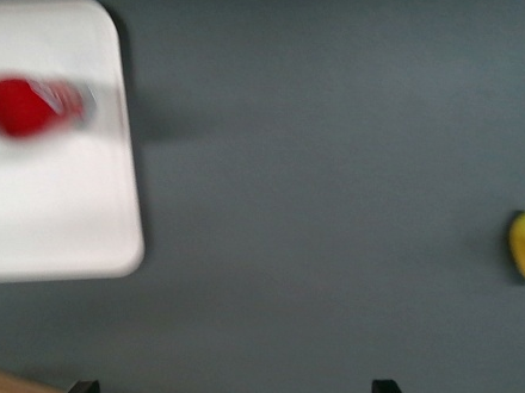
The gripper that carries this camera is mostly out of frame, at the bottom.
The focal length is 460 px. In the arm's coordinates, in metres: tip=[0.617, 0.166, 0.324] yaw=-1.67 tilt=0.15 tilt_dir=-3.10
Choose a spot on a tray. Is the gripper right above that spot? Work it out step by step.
Tray: at (5, 219)
Where the gripper would land: (243, 196)
Error right in the image ≈ -0.247 m
Error up in the image ≈ -0.017 m
Image right, in the arm's axes = (cos(yaw), sin(yaw)) = (cos(-1.67), sin(-1.67)) = (-0.099, -0.995)
Image up, in the arm's axes = (-sin(yaw), cos(yaw)) = (0.995, -0.099)
Move = error right × image right + error up × image up = -0.247 × (-0.099, -0.995) + (-0.017) × (0.995, -0.099) = (0.008, 0.247) m
Target = tip + move = (0.617, 0.166) + (0.008, 0.247) = (0.625, 0.413) m
Length of the move = √(0.008² + 0.247²) = 0.247 m
Lined up (within 0.02 m)? 0.247 ≥ 0.02, so no
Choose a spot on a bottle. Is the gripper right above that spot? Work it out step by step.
Bottle: at (10, 106)
Where the gripper would land: (243, 196)
Error right in the image ≈ -0.162 m
Error up in the image ≈ 0.095 m
Image right, in the arm's axes = (cos(yaw), sin(yaw)) = (cos(-1.67), sin(-1.67)) = (-0.099, -0.995)
Image up, in the arm's axes = (-sin(yaw), cos(yaw)) = (0.995, -0.099)
Move = error right × image right + error up × image up = -0.162 × (-0.099, -0.995) + 0.095 × (0.995, -0.099) = (0.111, 0.152) m
Target = tip + move = (0.617, 0.166) + (0.111, 0.152) = (0.728, 0.318) m
Length of the move = √(0.111² + 0.152²) = 0.188 m
Lined up (within 0.02 m)? 0.188 ≥ 0.02, so no
